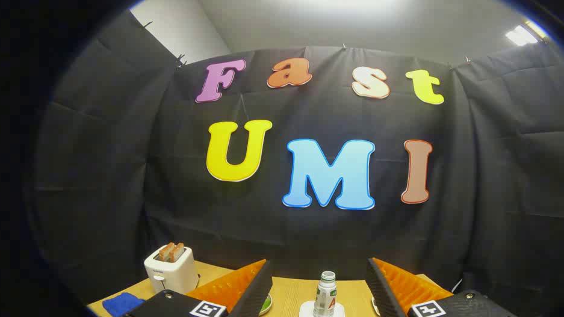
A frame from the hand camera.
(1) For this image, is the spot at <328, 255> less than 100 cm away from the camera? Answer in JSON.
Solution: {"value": true}
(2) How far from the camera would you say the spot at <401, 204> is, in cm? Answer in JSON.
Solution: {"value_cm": 63.8}
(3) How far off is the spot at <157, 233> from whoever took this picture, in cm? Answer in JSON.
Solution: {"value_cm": 88.8}
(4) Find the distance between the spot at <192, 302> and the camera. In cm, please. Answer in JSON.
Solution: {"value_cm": 6.1}
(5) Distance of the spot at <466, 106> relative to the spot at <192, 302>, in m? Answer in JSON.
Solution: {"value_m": 1.120}
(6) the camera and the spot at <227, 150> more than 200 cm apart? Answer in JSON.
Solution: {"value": false}
